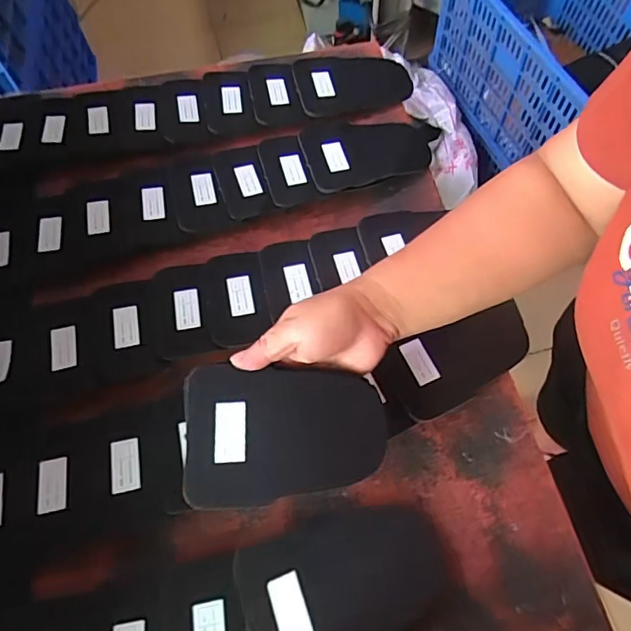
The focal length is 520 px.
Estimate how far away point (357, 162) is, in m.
0.575
